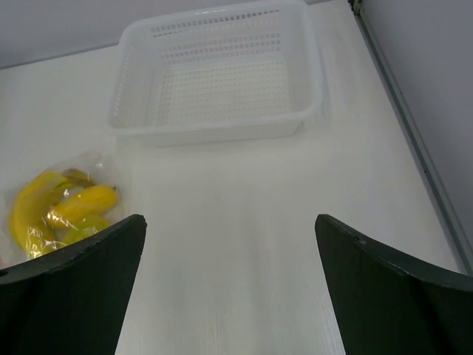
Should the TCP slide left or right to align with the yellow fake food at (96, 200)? Pretty sure it's left.
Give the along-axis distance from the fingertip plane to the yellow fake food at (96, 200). Still 20.1 cm.
